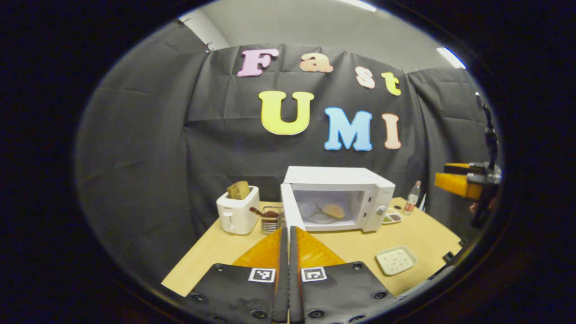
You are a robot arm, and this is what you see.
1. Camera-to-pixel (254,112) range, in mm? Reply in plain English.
837 millimeters.
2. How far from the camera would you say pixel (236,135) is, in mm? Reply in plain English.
Looks like 833 millimeters.
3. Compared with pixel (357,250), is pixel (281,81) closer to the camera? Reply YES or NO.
NO
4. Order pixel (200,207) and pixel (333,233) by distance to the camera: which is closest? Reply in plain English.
Looks like pixel (333,233).
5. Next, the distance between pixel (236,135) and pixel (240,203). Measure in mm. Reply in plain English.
513 millimeters or so.
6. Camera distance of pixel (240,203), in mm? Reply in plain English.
The camera is 507 millimeters from pixel (240,203).
